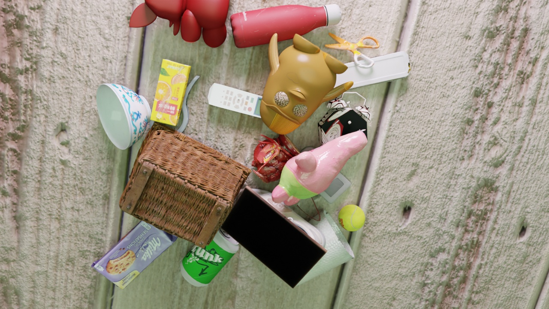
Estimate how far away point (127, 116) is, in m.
0.822
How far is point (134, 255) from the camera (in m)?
0.922
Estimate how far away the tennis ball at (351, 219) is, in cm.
97.1
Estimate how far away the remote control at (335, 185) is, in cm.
96.4
